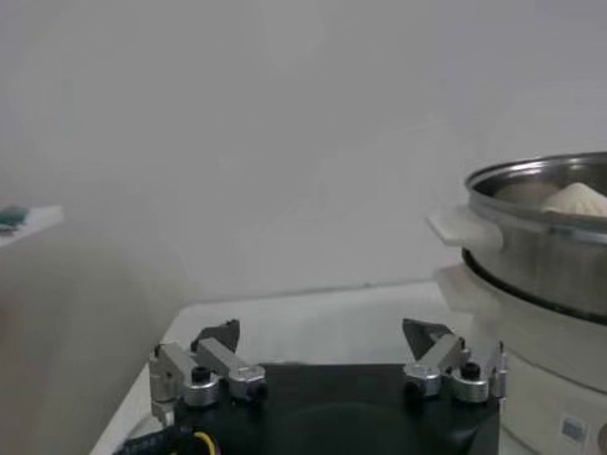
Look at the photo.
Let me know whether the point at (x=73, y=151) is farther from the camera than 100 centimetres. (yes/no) no
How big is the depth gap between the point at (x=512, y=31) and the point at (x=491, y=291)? 25.8 centimetres
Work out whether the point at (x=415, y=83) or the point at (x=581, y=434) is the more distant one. the point at (x=415, y=83)
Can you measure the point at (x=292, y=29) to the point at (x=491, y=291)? 45.6 centimetres
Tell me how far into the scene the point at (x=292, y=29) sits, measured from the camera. 58.9 centimetres
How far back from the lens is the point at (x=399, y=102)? 61.9 centimetres
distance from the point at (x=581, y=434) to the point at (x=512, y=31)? 53.5 centimetres
